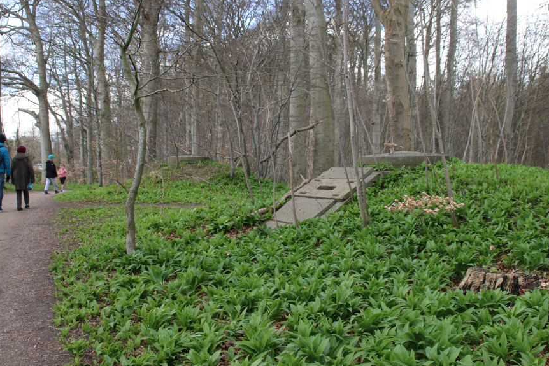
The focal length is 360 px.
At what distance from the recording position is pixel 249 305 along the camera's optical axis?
130 inches

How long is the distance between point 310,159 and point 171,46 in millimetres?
5957

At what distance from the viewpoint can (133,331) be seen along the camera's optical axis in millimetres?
3120

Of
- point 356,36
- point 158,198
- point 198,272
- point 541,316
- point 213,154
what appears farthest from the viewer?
point 213,154

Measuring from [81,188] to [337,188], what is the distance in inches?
483

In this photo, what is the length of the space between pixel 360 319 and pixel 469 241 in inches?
82.1

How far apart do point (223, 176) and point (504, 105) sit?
44.6 ft

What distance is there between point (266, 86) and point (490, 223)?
10.5 m

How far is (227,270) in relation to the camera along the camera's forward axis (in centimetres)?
416

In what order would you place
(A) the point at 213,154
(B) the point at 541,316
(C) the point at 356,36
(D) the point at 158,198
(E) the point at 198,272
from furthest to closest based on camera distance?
(A) the point at 213,154 > (C) the point at 356,36 > (D) the point at 158,198 > (E) the point at 198,272 > (B) the point at 541,316

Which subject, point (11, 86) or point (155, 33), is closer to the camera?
point (155, 33)

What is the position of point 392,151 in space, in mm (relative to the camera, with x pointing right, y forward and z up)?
(2564, 7639, 693)

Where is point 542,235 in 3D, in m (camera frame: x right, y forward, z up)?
(3.02, 3.95, -0.60)

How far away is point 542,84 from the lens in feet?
50.6

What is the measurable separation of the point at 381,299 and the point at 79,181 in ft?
62.9

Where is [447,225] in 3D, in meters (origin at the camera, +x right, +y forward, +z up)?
(2.21, 4.51, -0.54)

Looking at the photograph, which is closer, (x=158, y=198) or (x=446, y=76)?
(x=158, y=198)

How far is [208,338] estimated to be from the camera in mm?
2727

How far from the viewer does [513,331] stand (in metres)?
2.43

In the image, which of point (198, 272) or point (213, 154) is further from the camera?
point (213, 154)

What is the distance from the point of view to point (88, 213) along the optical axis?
7847mm

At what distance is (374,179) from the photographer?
657 cm

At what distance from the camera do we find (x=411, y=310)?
277 centimetres
